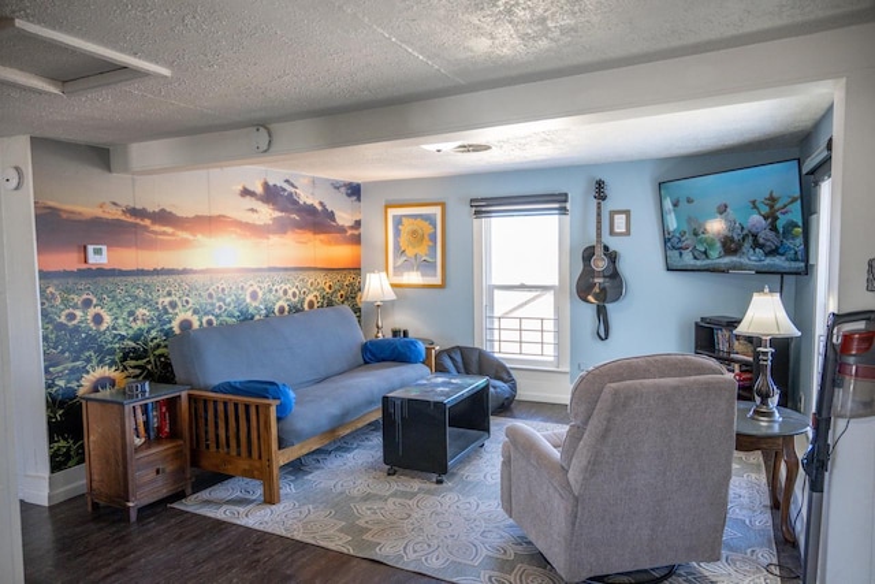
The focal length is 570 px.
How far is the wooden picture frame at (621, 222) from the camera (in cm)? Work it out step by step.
Edge pixels: (620, 209), (620, 236)
Real span ≈ 24.2 cm
Apparent span = 236 - 209 = 27 px
Depth = focal length * real span / apparent span = 570 * 24.2 / 27 = 510.9 cm
